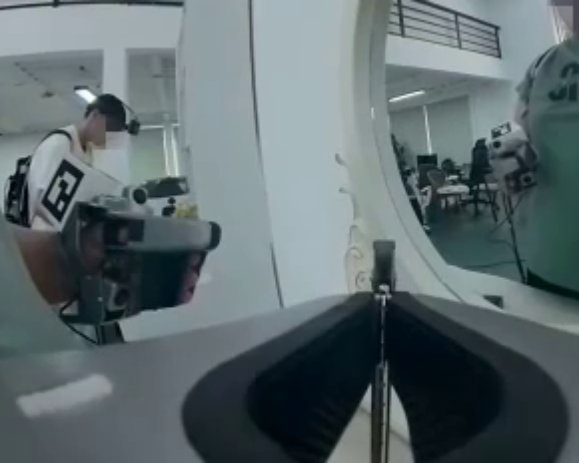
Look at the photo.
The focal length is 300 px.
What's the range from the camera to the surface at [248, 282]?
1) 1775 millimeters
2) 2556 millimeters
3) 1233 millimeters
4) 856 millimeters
3
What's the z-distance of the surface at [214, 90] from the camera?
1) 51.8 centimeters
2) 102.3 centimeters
2
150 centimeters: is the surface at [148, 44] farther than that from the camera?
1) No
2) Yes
2
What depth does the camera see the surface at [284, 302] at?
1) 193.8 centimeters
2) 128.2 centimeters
2
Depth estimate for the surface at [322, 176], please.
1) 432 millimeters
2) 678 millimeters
2
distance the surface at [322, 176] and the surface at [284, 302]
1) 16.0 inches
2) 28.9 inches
2
